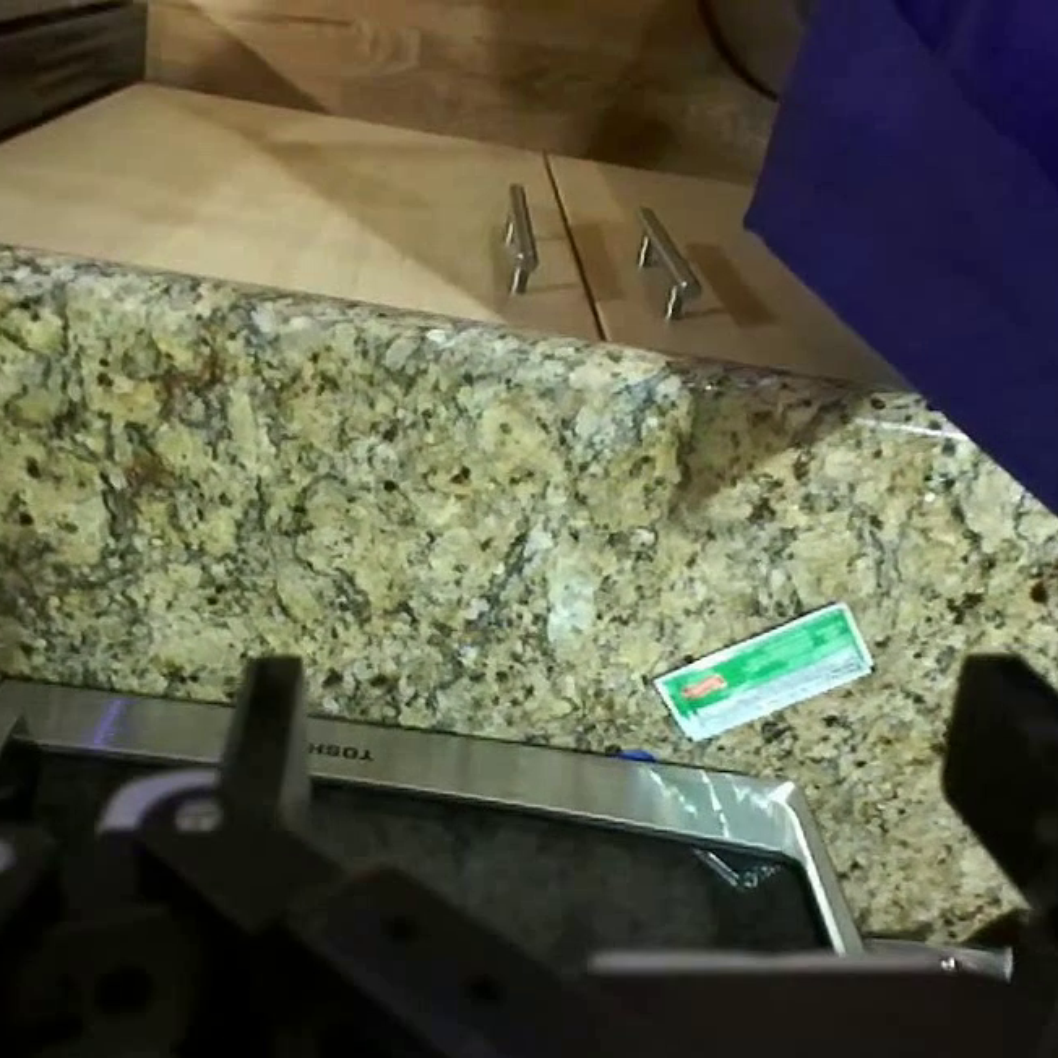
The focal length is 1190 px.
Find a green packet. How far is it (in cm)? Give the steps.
Location: (769, 670)
Edges: (672, 712), (860, 635)
Size in the image = √((860 - 672)² + (712 - 635)²) = 203 px
Actual size ≈ 9.5 cm
Distance = focal length × actual size / size in the image = 1190 × 9.5 / 203 = 55.7 cm
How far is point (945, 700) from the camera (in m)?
0.58
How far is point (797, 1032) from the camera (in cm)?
9.0
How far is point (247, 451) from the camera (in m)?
0.53
